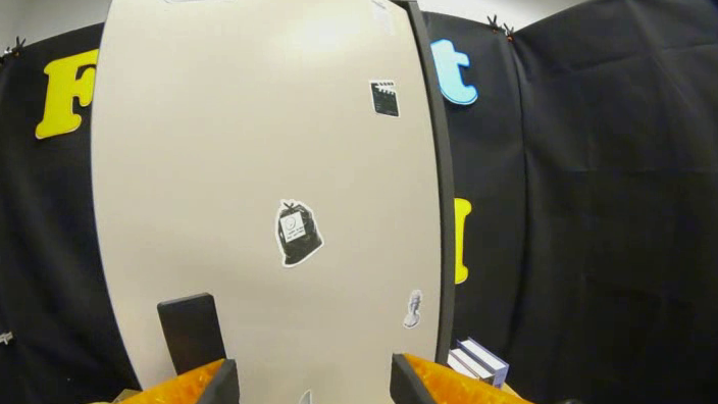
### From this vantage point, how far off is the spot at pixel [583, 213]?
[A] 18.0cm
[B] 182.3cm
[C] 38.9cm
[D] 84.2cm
D

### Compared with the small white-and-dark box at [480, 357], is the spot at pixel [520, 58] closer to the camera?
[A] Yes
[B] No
B

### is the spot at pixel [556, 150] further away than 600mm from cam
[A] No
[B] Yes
B

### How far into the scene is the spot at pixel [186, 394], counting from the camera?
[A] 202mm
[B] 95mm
B

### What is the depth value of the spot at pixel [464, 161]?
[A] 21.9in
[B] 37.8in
B

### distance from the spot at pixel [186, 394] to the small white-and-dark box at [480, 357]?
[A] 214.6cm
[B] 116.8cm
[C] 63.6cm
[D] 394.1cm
C

